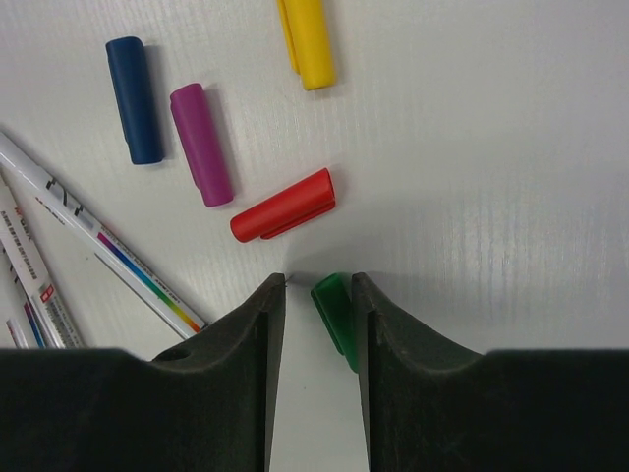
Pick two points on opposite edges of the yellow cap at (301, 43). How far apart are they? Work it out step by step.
Physical size ≈ 1.4 cm
Edges: (286, 47), (329, 38)
Size in pixels = √((329 - 286)² + (47 - 38)²) = 44 px
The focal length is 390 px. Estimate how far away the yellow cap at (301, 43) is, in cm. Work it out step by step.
Depth = focal length · physical size / size in pixels = 390 · 1.4 / 44 = 12.4 cm
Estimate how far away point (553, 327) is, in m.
0.144
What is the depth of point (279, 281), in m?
0.135
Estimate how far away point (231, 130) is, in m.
0.138
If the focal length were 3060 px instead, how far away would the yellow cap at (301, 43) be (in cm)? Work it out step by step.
Depth = focal length · physical size / size in pixels = 3060 · 1.4 / 44 = 97.4 cm
